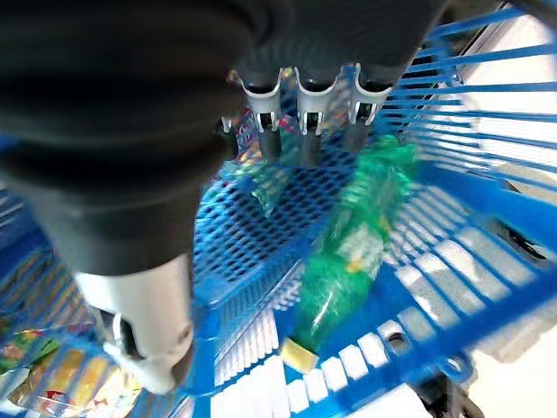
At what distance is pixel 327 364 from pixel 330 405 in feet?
0.098

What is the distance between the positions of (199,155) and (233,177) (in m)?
0.286

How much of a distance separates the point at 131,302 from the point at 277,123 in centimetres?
12.8

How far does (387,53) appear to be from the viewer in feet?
0.271

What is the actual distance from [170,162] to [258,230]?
0.333 meters

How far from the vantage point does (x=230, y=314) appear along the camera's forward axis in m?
0.417

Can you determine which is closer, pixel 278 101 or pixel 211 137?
pixel 211 137

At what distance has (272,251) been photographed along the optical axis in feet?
1.354

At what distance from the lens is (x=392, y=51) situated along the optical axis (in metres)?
0.082

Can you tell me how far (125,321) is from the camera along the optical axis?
3.22 inches

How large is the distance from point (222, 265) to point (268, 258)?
0.231 feet

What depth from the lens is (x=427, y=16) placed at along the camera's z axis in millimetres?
71

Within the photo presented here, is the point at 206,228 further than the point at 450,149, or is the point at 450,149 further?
the point at 206,228

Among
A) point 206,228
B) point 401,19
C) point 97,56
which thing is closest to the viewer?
point 97,56

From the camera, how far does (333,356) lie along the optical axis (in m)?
0.233

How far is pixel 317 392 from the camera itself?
226mm

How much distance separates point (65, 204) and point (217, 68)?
44 millimetres

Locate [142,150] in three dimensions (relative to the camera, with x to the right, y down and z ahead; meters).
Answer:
(-0.028, -0.012, 0.059)

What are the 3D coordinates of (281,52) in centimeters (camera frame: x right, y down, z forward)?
(0.1, -4.0, 7.6)

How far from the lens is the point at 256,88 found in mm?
134

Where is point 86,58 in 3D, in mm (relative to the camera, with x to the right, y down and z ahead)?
(-32, -25, 48)

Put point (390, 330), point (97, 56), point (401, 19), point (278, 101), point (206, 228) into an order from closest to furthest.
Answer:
1. point (97, 56)
2. point (401, 19)
3. point (278, 101)
4. point (390, 330)
5. point (206, 228)

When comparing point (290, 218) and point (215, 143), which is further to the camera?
point (290, 218)
